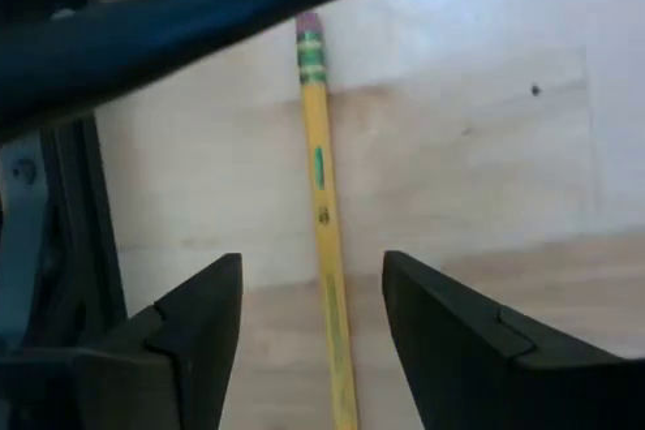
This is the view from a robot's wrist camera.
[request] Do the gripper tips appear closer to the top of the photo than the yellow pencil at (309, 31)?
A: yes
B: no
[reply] B
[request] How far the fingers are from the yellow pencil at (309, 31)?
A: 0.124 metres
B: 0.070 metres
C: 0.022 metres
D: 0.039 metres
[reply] B
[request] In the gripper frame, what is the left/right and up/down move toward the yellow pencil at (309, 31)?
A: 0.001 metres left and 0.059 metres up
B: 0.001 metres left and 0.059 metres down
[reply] A
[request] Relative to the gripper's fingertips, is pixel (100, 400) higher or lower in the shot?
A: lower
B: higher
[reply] A
